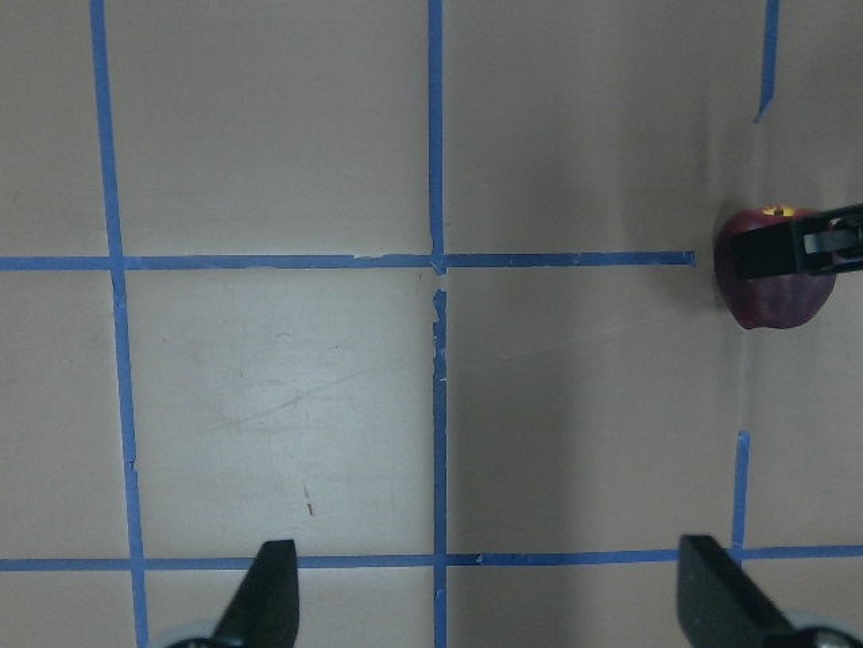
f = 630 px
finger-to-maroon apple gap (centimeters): 34.5
